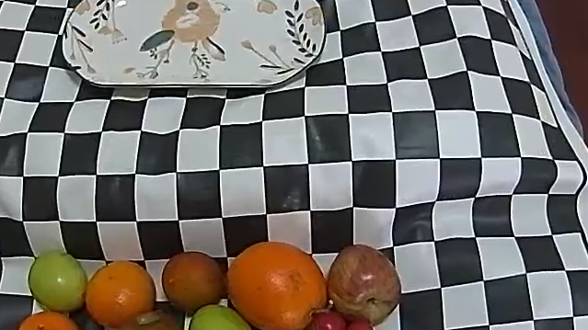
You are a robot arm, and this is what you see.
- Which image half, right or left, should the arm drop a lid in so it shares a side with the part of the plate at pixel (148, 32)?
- Left.
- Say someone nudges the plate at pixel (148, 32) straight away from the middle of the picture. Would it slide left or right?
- Left.
